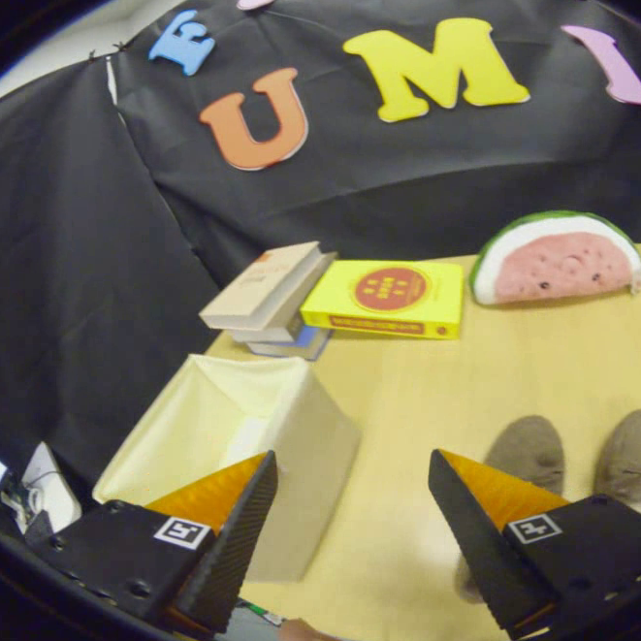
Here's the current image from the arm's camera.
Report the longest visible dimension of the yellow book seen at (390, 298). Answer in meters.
It comes to about 0.268 m.
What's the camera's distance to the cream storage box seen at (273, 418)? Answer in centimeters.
24.7 cm or so.
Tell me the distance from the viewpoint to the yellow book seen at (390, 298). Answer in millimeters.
It's 520 mm away.
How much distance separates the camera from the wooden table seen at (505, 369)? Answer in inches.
Looks like 15.5 in.
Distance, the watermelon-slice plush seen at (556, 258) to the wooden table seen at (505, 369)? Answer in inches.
Best guess: 8.4 in.
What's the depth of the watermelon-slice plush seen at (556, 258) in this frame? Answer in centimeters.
40.4 cm from the camera.
